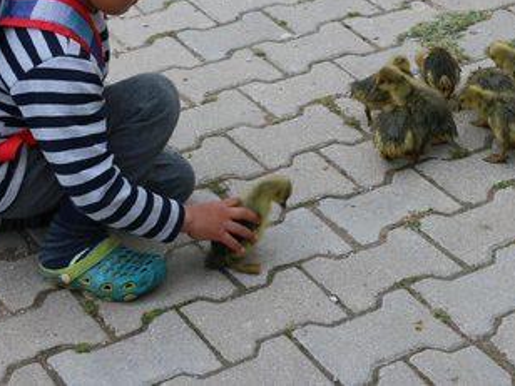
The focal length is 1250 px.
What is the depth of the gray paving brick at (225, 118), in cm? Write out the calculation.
Edge pixels: (175, 142), (264, 113)
Actual span ≈ 34.6 cm
Span in pixels = √((264 − 175)² + (142 − 113)²) = 94 px
Distance from the camera = focal length × actual span ÷ span in pixels = 1250 × 34.6 ÷ 94 = 460.1 cm
